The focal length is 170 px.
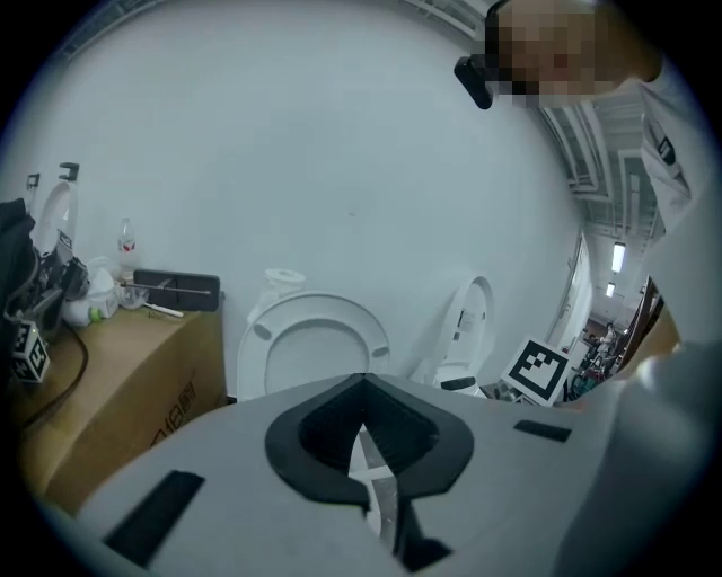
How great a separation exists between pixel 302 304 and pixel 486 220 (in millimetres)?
974

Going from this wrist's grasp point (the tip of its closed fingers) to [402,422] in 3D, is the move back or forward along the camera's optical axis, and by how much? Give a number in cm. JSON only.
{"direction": "back", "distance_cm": 4.0}

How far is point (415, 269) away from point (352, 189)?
1.342ft

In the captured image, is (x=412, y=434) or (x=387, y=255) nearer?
(x=412, y=434)

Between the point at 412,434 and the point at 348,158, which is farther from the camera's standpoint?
the point at 348,158

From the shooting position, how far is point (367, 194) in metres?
0.579

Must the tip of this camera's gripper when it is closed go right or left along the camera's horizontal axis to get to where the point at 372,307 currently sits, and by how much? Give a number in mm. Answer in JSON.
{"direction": "right", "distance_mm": 42}

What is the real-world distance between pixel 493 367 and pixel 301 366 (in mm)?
1526

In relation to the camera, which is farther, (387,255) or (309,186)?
(387,255)

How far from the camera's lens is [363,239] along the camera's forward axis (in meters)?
0.620

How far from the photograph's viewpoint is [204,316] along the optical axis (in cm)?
41.6

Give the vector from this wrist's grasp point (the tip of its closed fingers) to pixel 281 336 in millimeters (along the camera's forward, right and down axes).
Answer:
(229, -177, 46)

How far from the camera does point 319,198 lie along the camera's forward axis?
0.543 meters

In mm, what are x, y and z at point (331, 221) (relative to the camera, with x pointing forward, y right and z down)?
(574, -105, -243)

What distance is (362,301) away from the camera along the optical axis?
2.236 ft

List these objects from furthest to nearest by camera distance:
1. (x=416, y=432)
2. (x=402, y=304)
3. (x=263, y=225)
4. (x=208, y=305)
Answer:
1. (x=402, y=304)
2. (x=263, y=225)
3. (x=208, y=305)
4. (x=416, y=432)

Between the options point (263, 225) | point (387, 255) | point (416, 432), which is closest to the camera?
point (416, 432)

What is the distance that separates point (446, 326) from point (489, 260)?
1.596ft

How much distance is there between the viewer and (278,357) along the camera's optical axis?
35.0 cm

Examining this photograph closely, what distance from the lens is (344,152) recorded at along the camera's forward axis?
20.31 inches

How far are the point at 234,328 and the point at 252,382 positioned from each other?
1.212 ft

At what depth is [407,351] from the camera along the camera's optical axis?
0.816 meters

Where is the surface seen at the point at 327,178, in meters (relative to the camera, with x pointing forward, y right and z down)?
(0.530, -0.116, -0.391)

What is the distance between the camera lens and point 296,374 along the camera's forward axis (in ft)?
1.211

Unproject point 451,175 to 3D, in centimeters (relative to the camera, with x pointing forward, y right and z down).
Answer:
(63.7, 41.4, -52.4)

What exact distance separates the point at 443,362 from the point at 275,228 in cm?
91.6

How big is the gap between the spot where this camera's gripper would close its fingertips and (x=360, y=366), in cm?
32.8
